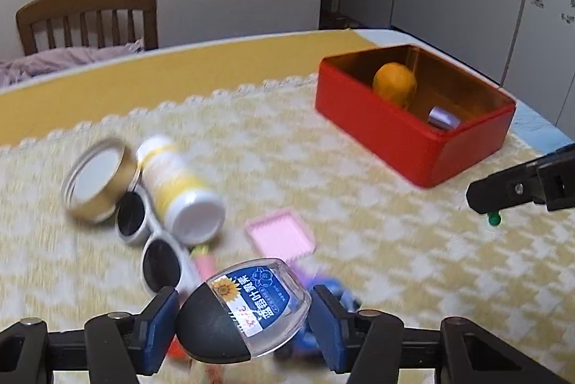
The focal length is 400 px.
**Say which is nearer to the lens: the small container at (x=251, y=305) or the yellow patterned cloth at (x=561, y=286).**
The small container.

